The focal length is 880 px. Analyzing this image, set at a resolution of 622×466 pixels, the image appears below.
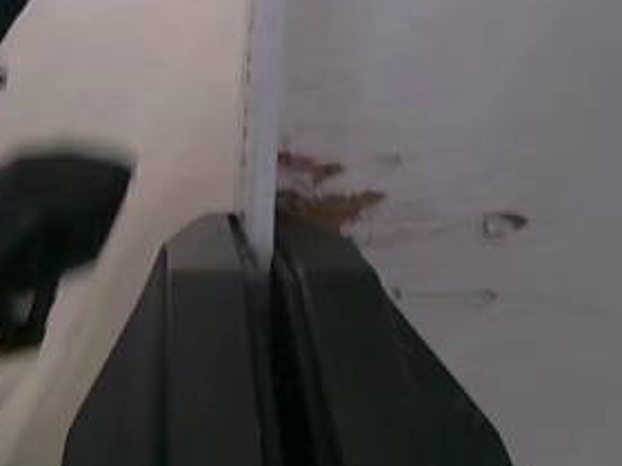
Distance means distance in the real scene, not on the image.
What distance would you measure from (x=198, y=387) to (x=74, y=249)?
16.6cm

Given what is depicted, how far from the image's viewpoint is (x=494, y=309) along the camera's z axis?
125mm

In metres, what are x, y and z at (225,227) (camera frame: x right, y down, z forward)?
(-0.008, -0.001, 0.084)

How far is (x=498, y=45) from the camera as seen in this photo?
12.4cm

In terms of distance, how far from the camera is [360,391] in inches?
2.62

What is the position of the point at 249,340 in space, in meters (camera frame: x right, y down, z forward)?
(-0.005, 0.008, 0.070)

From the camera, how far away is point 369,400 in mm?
66

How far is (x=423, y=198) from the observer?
0.120 meters

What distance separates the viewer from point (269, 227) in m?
0.082

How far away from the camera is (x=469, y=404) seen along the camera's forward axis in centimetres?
6.8

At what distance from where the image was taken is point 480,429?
0.221ft

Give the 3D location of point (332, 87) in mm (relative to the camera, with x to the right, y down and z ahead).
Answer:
(3, -19, 116)

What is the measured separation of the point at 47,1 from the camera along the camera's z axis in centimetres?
71.4
